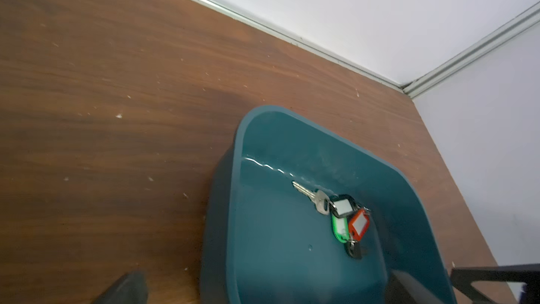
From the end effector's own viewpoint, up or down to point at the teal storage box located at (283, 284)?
down
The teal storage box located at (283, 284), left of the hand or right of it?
right
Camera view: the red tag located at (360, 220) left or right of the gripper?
right
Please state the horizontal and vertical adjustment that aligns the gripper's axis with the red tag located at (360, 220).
right 12.0 cm, then down 13.3 cm
